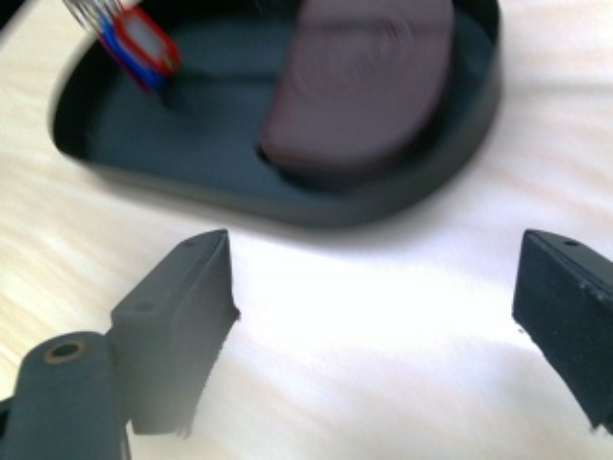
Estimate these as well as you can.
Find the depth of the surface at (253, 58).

26.9 cm from the camera.

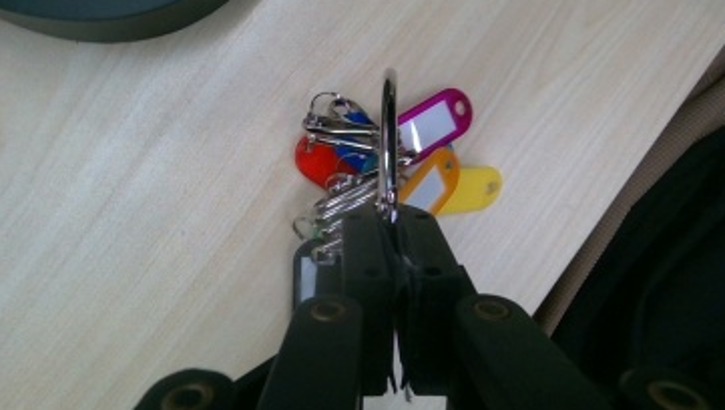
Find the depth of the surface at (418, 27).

19.4 cm from the camera.

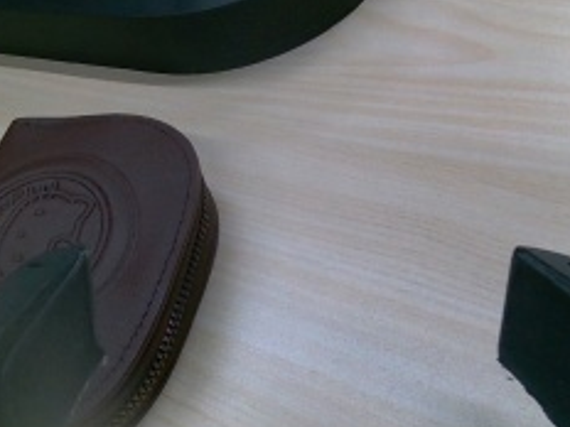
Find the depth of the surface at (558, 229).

15.7 cm from the camera.

